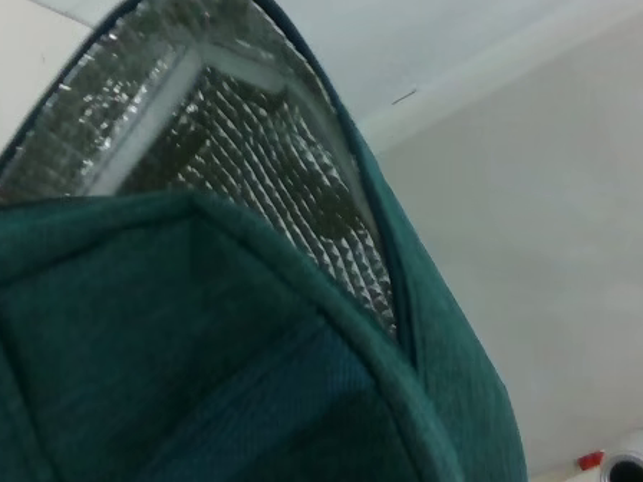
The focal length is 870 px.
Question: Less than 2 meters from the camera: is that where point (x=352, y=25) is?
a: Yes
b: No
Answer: a: Yes

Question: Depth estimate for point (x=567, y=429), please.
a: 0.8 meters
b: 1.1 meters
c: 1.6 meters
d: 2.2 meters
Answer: c: 1.6 meters

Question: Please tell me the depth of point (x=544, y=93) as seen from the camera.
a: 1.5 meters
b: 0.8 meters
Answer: a: 1.5 meters

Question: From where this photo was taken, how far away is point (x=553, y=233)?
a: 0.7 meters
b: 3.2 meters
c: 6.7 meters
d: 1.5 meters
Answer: d: 1.5 meters

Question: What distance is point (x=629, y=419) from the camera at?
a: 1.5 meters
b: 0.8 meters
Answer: a: 1.5 meters

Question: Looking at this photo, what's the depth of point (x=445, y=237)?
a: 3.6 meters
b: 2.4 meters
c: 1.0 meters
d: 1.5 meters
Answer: d: 1.5 meters

